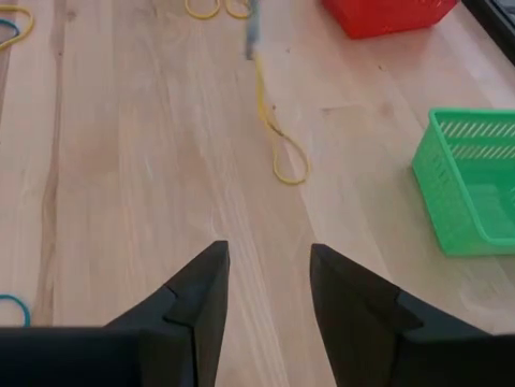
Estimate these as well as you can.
Where would you grab the green basket at (497, 162), its right or left side, to pull it in toward the middle of the image?
1: left
2: right
1
If you faced the camera, which of your ears, right or left, would be farther from the red basket at (370, 17)?
1: left
2: right
2
